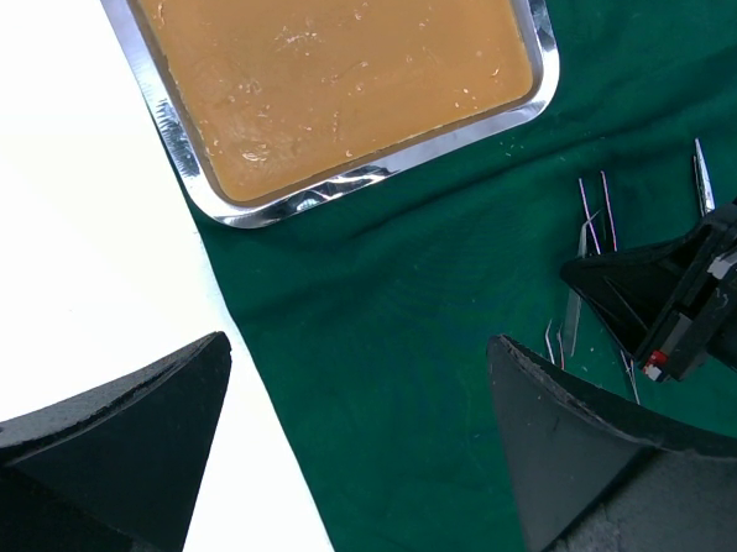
- How far does the camera sit from the spot at (229, 221)?
- I'd estimate 29.5 cm.
- How far away does the spot at (66, 355) sit from the point where this was shot?
- Around 29.7 cm.
- what is distance of the spot at (615, 497) to the camera
- It's roughly 6.8 cm from the lens.
